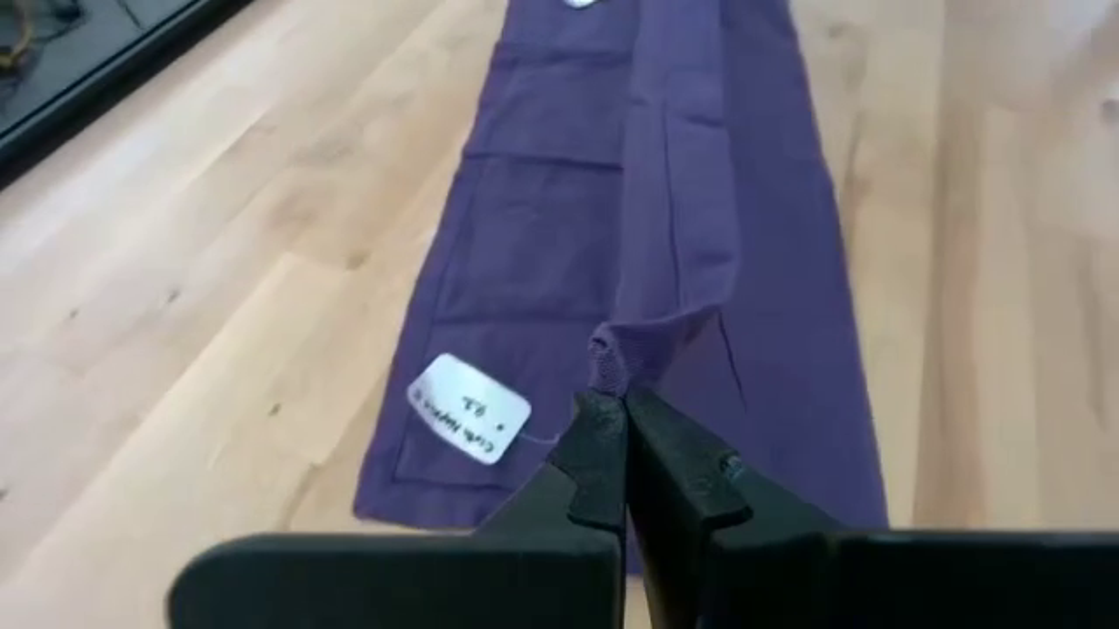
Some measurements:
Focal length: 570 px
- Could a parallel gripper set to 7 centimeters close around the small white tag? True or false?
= true
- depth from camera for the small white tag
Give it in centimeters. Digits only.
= 26.5
